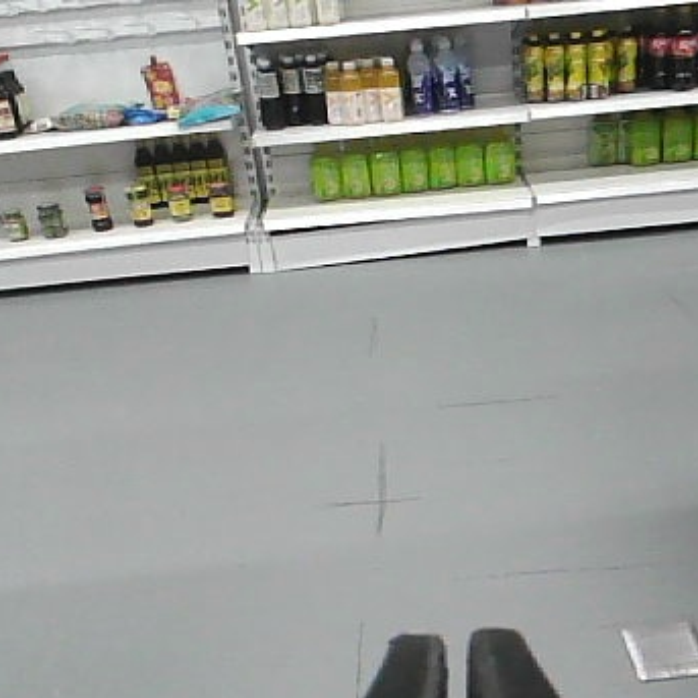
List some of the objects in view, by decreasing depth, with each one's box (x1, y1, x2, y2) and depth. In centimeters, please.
1. green bottle: [427, 142, 458, 189]; 347.8 cm
2. green bottle: [454, 140, 486, 187]; 347.6 cm
3. green bottle: [661, 108, 694, 163]; 346.4 cm
4. green bottle: [368, 144, 401, 195]; 345.1 cm
5. white store shelf: [260, 183, 533, 232]; 344.7 cm
6. green bottle: [399, 140, 429, 193]; 344.6 cm
7. green bottle: [484, 130, 517, 185]; 344.2 cm
8. green bottle: [311, 151, 342, 201]; 343.1 cm
9. small glass jar: [0, 210, 28, 242]; 337.7 cm
10. small glass jar: [85, 185, 114, 232]; 335.2 cm
11. small glass jar: [37, 203, 67, 238]; 333.9 cm
12. white store shelf: [252, 96, 529, 149]; 330.0 cm

